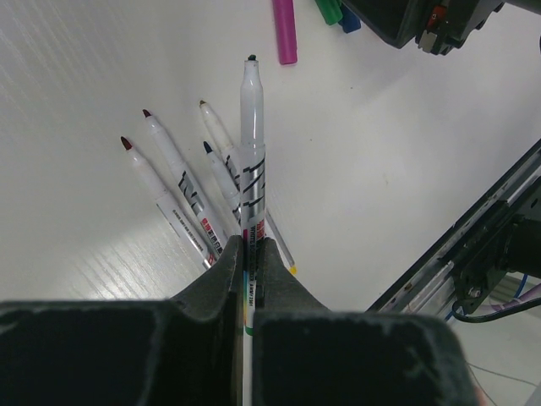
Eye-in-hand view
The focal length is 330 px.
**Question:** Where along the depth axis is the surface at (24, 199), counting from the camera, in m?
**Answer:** 0.153 m

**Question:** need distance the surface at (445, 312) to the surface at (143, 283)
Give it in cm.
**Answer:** 32.6 cm

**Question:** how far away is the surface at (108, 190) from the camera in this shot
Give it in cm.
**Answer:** 17.1 cm

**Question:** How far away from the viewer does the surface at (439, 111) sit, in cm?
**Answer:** 29.4 cm

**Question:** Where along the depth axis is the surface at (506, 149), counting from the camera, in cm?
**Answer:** 36.6 cm

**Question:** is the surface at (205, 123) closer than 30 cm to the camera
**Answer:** yep

